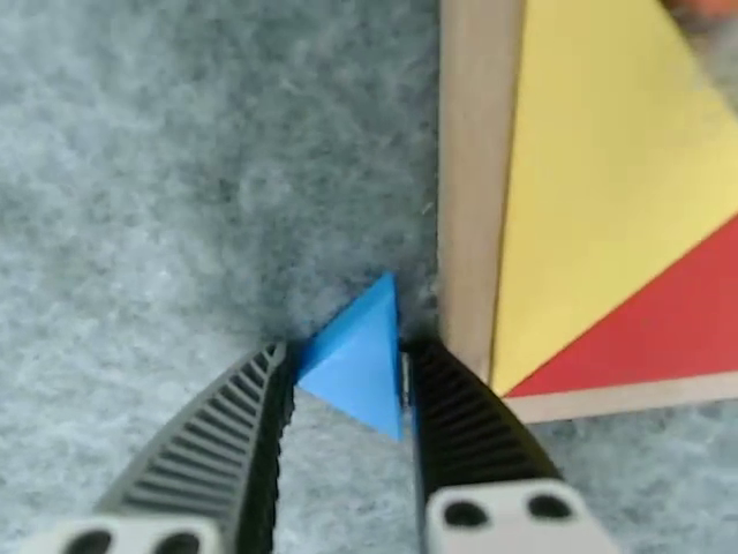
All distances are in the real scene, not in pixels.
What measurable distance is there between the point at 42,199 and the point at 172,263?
0.024m

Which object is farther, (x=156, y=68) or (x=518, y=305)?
(x=518, y=305)

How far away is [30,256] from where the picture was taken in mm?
95

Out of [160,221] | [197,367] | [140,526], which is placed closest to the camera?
[140,526]

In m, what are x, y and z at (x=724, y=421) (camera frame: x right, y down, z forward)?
(0.097, 0.040, 0.141)

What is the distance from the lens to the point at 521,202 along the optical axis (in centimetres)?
9.5

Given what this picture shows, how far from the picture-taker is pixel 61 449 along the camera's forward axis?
4.95 inches

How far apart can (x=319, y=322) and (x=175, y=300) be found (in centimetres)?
2.9

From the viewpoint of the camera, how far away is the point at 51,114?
3.25 inches

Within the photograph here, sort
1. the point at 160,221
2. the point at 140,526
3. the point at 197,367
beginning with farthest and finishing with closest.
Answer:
the point at 197,367 → the point at 160,221 → the point at 140,526

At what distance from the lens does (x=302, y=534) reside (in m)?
0.156

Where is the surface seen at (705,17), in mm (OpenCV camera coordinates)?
(51, -38, 77)

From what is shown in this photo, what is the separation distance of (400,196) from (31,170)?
6.3 centimetres

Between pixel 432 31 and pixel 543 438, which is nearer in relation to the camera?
pixel 432 31

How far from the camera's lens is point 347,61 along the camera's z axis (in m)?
0.082

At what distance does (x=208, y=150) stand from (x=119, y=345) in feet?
0.158

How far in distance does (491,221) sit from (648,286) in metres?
0.038

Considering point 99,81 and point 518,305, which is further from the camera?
point 518,305

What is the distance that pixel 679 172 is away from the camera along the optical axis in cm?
9.2

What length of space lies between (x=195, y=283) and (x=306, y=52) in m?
0.048

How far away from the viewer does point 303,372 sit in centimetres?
10.8

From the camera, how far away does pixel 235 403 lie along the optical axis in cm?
9.8

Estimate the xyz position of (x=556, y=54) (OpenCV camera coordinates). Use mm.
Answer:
(29, -34, 80)
